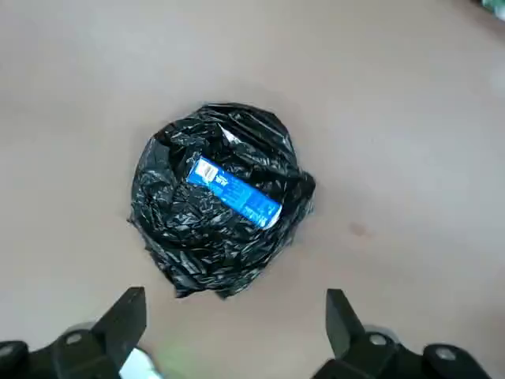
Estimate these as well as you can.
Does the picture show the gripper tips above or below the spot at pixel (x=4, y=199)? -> The gripper tips appear below the spot at pixel (x=4, y=199) in the picture.
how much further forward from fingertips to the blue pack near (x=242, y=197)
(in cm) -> I'd say 41.0 centimeters.
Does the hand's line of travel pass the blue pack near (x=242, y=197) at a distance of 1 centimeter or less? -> No
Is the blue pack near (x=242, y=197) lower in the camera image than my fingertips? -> No.
